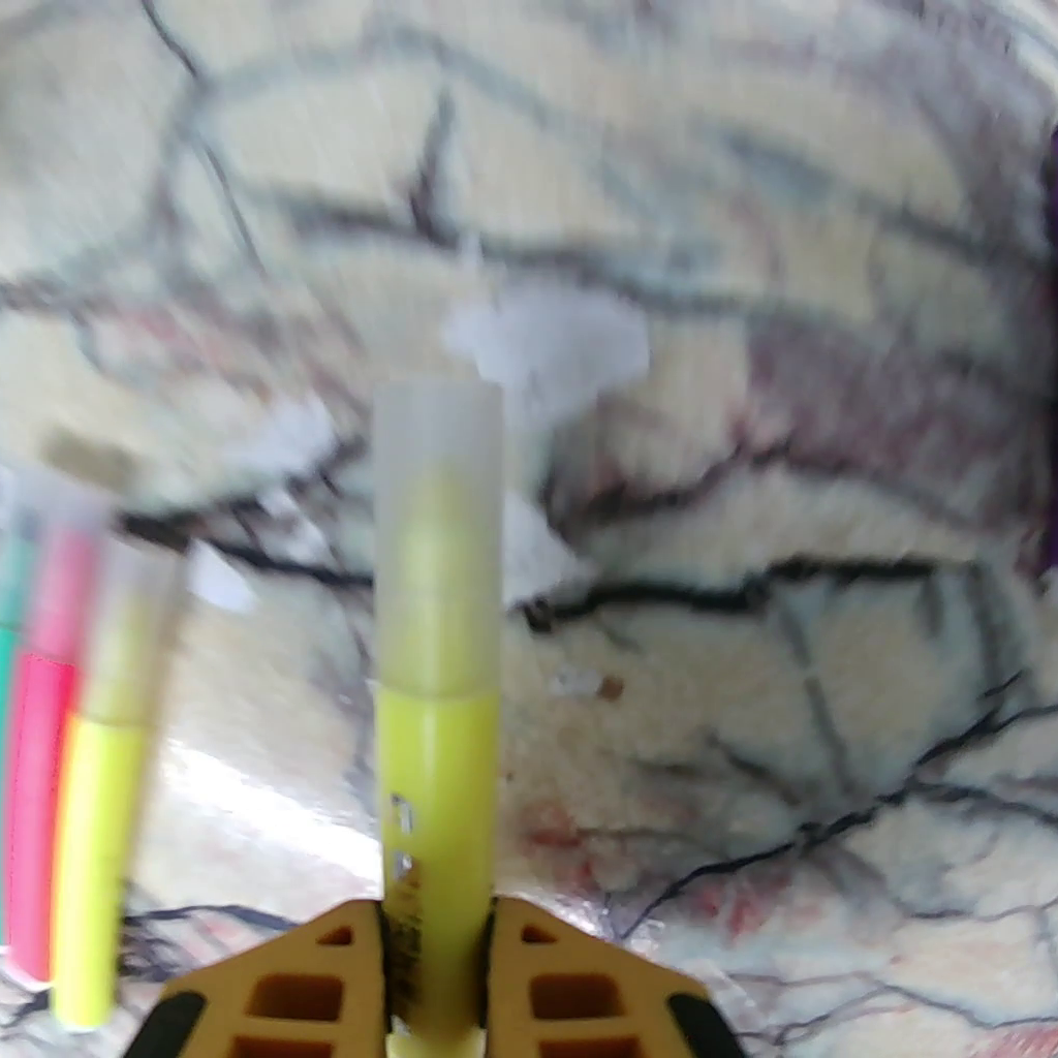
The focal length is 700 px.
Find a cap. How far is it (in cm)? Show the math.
Location: (438, 517)
Edges: (376, 537), (500, 537)
Apparent span = 500 - 376 = 124 px
Physical span ≈ 1.4 cm
Depth = focal length × physical span / apparent span = 700 × 1.4 / 124 = 7.9 cm
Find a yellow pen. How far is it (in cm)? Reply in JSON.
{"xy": [438, 785], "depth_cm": 7.7}
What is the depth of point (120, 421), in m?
0.133
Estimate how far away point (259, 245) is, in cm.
12.8
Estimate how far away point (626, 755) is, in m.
0.114
